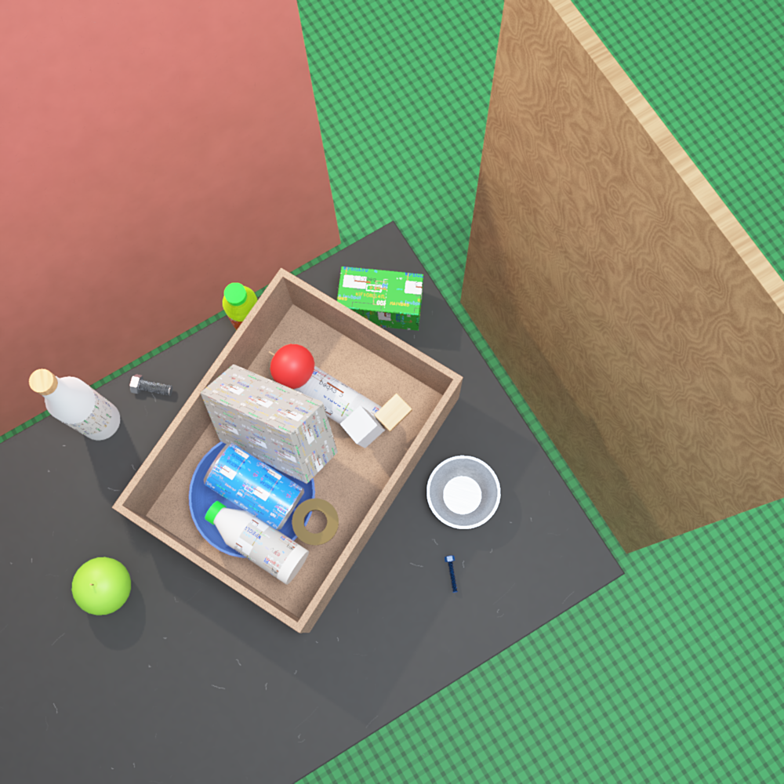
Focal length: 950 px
- the surface at x=460, y=168 to the surface at x=126, y=196 depth separation (metres): 0.68
- the surface at x=619, y=597 to the surface at x=299, y=585 depth separation (metres): 0.62
- the surface at x=770, y=597 to the bolt seen at x=148, y=386 depth separation (metres): 0.56
- the surface at x=298, y=266 to the surface at x=155, y=461 depth separation (metres): 0.87
